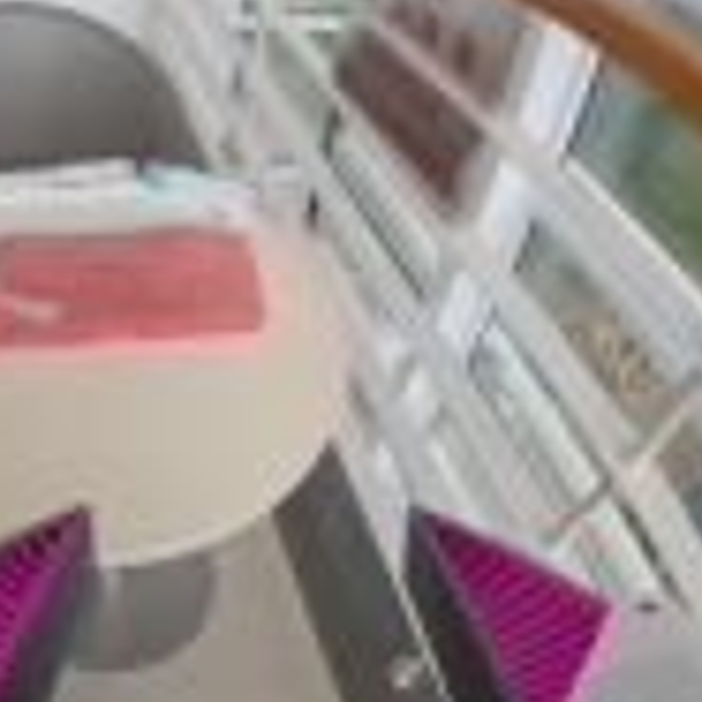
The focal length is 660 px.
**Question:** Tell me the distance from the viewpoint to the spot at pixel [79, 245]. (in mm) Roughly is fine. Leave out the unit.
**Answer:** 764

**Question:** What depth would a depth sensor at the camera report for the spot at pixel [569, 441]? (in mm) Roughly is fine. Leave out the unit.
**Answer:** 2406

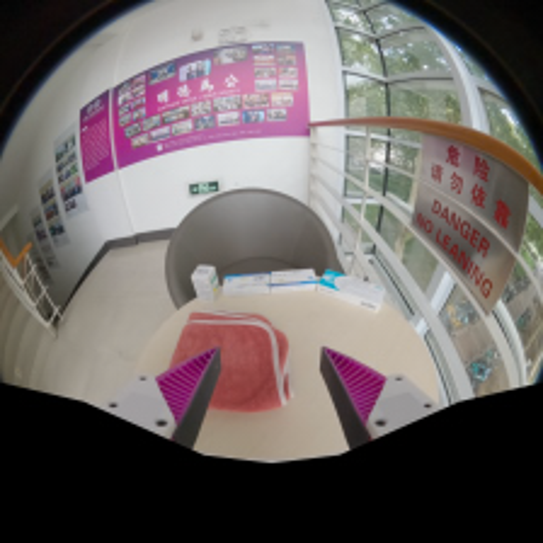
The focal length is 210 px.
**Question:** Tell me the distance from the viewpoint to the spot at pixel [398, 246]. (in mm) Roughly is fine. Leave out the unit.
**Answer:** 2127

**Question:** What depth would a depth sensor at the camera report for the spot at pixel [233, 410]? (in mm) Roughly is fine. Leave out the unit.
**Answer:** 250

